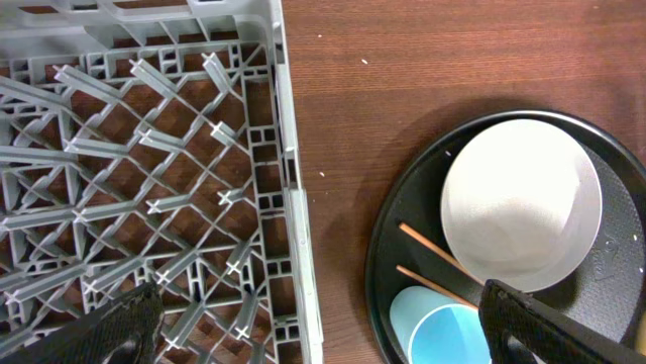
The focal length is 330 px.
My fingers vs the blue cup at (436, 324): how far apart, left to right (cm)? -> 11.2 centimetres to the right
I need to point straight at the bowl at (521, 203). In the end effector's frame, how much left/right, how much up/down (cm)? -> 22.4 centimetres to the right, then 11.2 centimetres down
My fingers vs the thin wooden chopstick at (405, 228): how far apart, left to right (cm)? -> 8.7 centimetres to the right
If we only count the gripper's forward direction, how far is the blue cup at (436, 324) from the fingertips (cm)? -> 15.9 centimetres
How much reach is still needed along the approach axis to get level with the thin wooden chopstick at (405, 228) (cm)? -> 22.5 centimetres
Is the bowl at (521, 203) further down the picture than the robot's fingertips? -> no
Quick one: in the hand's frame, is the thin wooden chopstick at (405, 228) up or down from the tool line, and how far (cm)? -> 12.7 centimetres down
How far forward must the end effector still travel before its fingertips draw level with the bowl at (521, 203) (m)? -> 0.251 metres
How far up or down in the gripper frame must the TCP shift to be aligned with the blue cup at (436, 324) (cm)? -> 19.7 centimetres down
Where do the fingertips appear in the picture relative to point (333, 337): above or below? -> above
